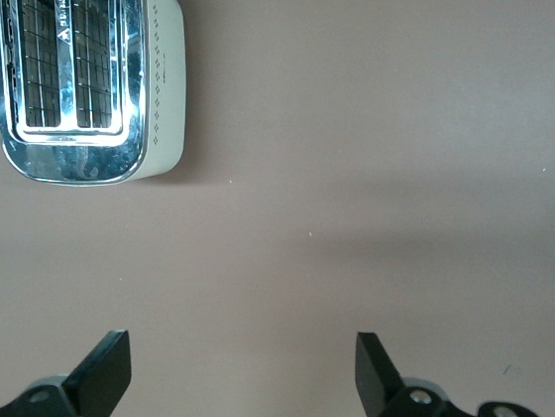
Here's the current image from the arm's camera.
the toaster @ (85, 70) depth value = 38.9 cm
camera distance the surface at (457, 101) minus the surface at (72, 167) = 15.7 cm
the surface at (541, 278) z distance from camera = 57.9 cm
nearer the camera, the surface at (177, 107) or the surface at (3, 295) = the surface at (177, 107)
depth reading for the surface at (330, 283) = 58.2 cm
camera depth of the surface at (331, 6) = 52.1 cm
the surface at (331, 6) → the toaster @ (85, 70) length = 32.9 cm
